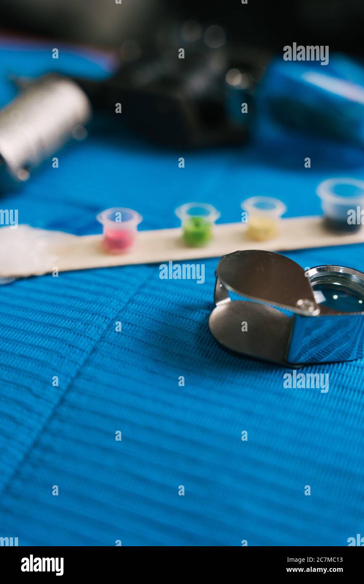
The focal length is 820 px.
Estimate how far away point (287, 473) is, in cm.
18.5
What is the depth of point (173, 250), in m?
0.24
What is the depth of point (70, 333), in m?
0.21
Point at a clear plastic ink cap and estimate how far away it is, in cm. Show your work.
Location: (119, 228)
Edges: (116, 253), (121, 206)
Span in the image = sqrt((121 - 116)**2 + (253 - 206)**2) = 47 px
Real span ~ 1.3 cm
Distance = focal length * real span / span in the image = 820 * 1.3 / 47 = 22.7 cm
